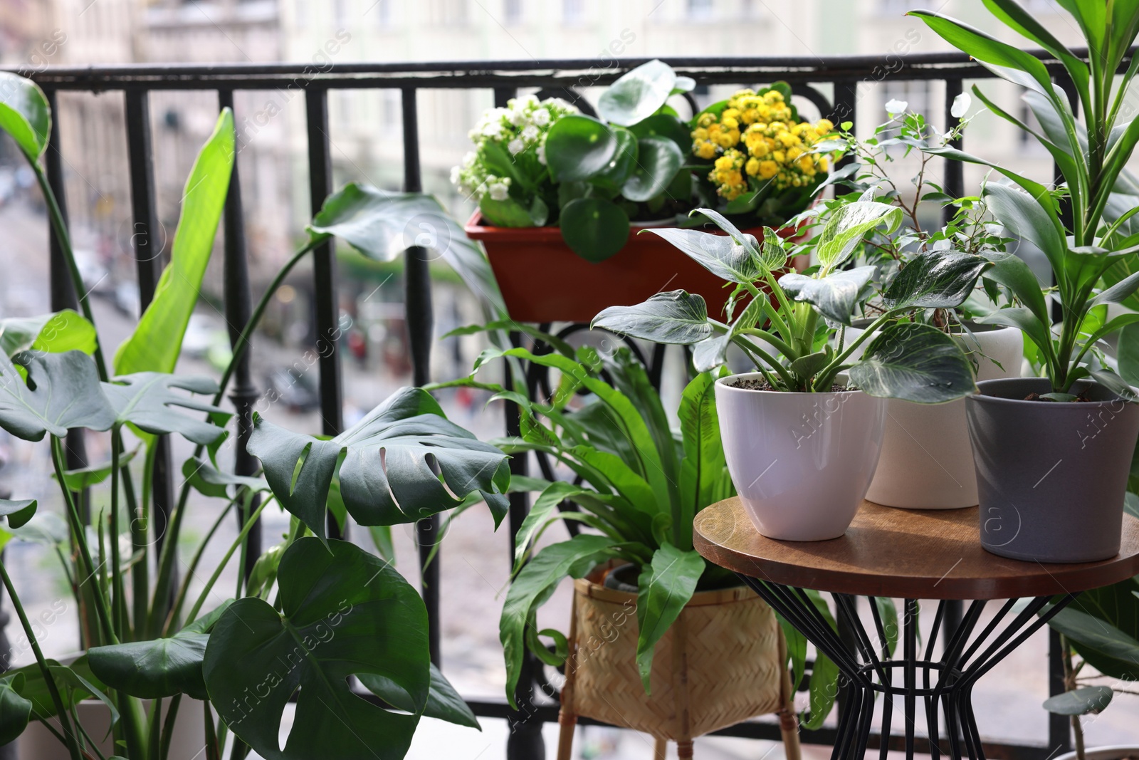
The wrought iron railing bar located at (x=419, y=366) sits 5.9 ft from the camera.
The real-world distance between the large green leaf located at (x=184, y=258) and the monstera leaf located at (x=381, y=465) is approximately 1.8 ft.
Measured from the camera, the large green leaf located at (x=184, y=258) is 5.5 ft away.
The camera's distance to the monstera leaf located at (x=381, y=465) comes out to 4.1 ft.
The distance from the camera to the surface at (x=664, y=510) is 5.1 ft.
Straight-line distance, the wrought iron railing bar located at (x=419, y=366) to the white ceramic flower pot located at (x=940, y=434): 2.3 ft.
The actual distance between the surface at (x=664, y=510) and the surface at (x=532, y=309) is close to 0.9 ft.
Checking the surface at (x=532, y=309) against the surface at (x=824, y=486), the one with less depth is the surface at (x=824, y=486).
